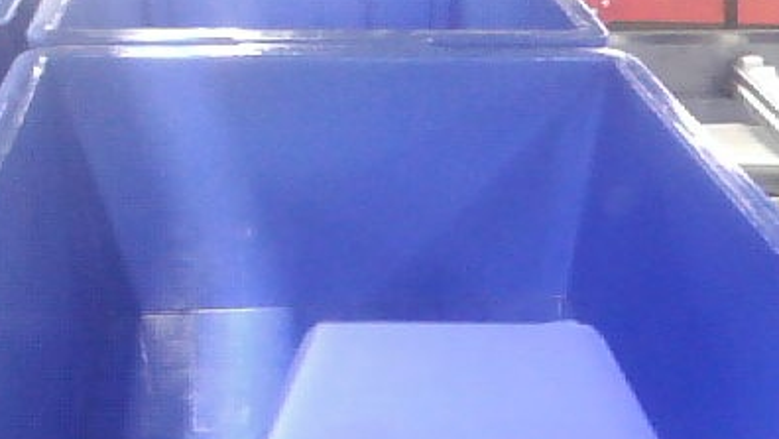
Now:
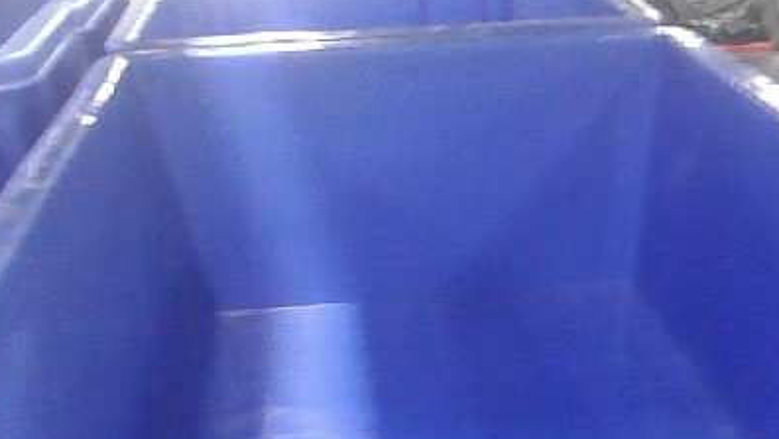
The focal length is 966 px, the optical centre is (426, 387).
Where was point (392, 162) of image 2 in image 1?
[328, 172]
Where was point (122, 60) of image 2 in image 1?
[44, 59]
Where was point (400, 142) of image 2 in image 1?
[336, 153]
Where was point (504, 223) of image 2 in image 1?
[440, 236]
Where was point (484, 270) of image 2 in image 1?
[419, 280]
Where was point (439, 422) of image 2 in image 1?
out of view
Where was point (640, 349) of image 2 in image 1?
hidden
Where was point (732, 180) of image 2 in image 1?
[666, 229]
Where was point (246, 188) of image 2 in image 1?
[175, 191]
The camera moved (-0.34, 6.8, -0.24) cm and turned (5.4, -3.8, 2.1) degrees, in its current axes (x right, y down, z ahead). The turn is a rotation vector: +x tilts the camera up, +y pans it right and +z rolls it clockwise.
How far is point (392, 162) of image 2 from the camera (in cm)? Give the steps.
Match in image 1: (328, 172)
Lens distortion: small
With the camera's turn undone = (328, 172) rotated by (-5.4, 3.8, -2.1) degrees = (387, 269)
Disparity in y = 269 − 162 = 107 px
Pixels from centre = 269 − 387 = -118 px
Depth = (focal length × move down − pixels from centre × move ahead) / disparity = (966 × 6.8 − (-118) × (-0.24)) / 107 = (6568.8 − 28.32) / 107 = 6540.48 / 107 = 61.1 cm
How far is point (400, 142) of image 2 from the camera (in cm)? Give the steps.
Match in image 1: (336, 153)
Lens distortion: small
With the camera's turn undone = (336, 153) rotated by (-5.4, 3.8, -2.1) degrees = (395, 250)
Disparity in y = 250 − 142 = 108 px
Pixels from centre = 250 − 387 = -137 px
Depth = (focal length × move down − pixels from centre × move ahead) / disparity = (966 × 6.8 − (-137) × (-0.24)) / 108 = (6568.8 − 32.88) / 108 = 6535.92 / 108 = 60.5 cm
